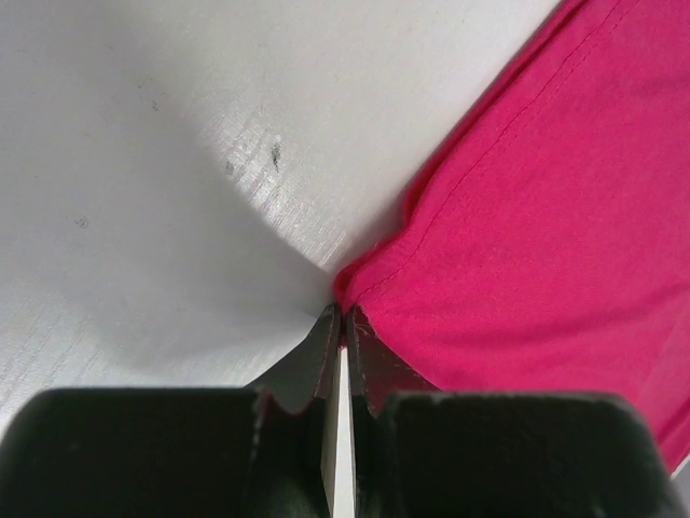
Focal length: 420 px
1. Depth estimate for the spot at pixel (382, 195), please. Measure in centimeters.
13.8 cm
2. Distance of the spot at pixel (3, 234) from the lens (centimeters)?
9.3 cm
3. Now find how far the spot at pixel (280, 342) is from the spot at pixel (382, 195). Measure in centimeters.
6.0 cm
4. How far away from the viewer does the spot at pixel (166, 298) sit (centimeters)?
11.7 cm
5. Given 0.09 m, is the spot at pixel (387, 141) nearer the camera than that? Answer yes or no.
no
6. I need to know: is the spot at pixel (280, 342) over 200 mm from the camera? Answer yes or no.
no
